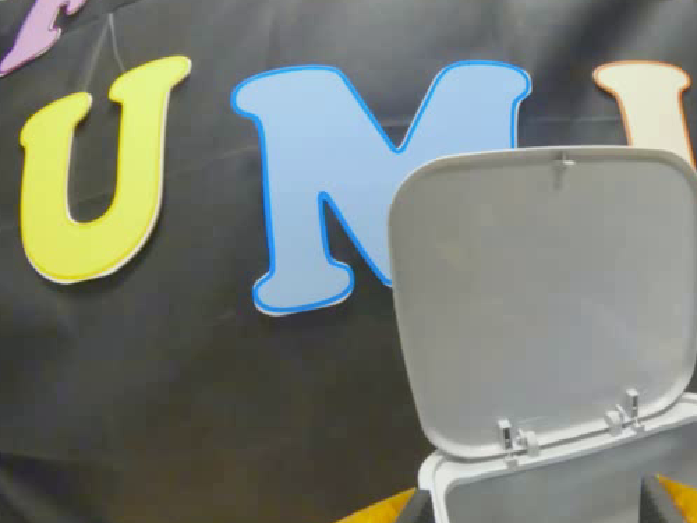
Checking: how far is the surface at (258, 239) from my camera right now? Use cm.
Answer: 55.4 centimetres.
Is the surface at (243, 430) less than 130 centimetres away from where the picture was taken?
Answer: Yes.
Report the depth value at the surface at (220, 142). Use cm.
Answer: 54.8 centimetres.
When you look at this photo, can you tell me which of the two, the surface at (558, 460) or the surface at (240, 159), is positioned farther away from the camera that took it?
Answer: The surface at (240, 159).
